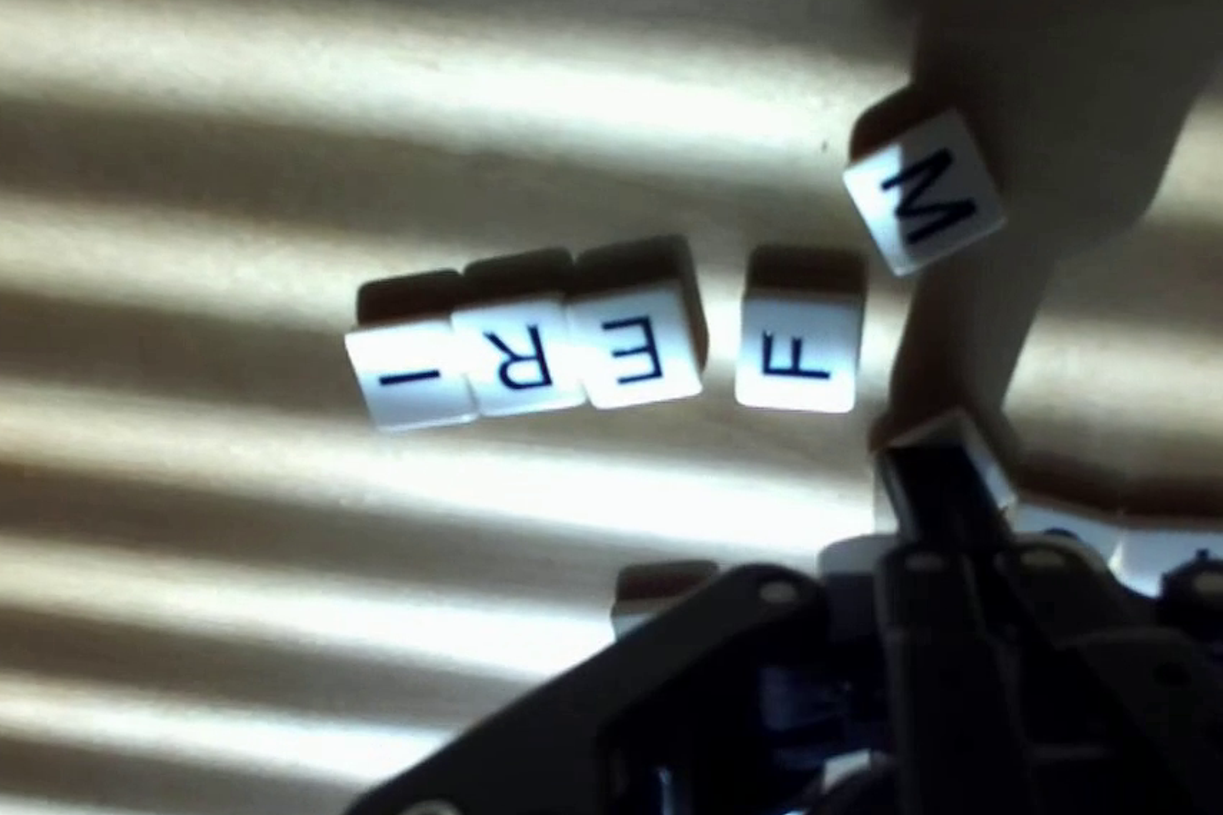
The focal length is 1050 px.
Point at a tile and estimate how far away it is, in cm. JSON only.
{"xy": [921, 186], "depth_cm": 15.0}
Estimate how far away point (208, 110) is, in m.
0.161
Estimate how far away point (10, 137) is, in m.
0.165
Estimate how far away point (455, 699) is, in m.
0.204
